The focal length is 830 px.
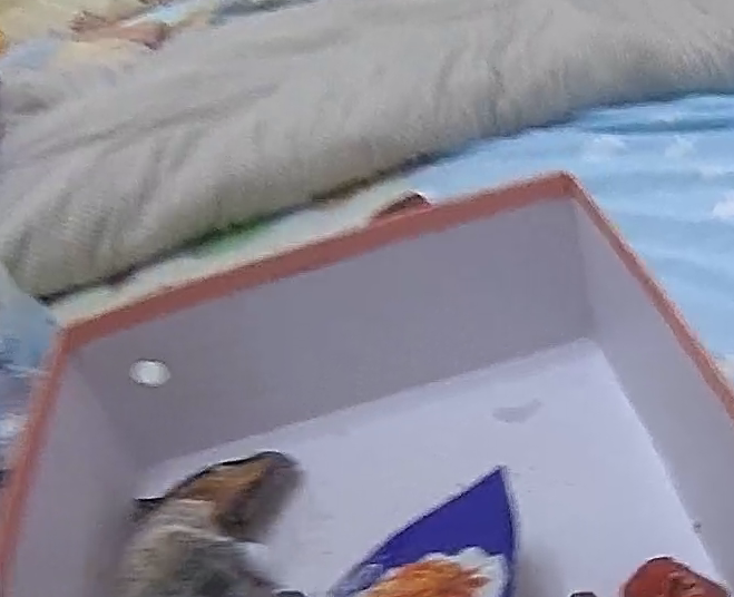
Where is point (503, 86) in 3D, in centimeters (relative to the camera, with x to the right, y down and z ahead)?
(12.0, -19.4, 72.7)

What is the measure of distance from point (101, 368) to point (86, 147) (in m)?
0.416

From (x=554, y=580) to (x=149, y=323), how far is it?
0.261 m

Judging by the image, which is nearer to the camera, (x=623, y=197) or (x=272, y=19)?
(x=623, y=197)

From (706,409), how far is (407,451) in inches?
7.80

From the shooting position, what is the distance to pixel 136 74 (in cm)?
97.5

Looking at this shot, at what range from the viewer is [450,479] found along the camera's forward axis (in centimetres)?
43.6

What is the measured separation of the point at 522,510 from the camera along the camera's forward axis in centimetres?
40.4

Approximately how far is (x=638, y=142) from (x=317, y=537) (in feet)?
1.473

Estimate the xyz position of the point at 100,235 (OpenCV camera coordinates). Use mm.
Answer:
(-241, -62, 726)

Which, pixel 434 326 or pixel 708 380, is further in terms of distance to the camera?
pixel 434 326

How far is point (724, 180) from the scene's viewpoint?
603 millimetres

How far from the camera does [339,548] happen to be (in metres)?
0.418

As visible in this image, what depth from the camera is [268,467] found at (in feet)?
1.480

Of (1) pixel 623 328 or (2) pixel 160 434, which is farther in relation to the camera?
(2) pixel 160 434

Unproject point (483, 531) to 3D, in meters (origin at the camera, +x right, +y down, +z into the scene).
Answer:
(0.049, 0.099, 0.339)

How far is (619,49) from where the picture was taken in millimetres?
722

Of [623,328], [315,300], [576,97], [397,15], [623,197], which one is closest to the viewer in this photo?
[623,328]

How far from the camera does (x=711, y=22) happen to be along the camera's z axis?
739 mm

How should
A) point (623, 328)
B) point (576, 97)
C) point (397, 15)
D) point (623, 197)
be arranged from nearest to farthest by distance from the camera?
1. point (623, 328)
2. point (623, 197)
3. point (576, 97)
4. point (397, 15)

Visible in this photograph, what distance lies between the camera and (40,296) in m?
0.732

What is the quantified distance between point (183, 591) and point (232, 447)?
5.37 inches
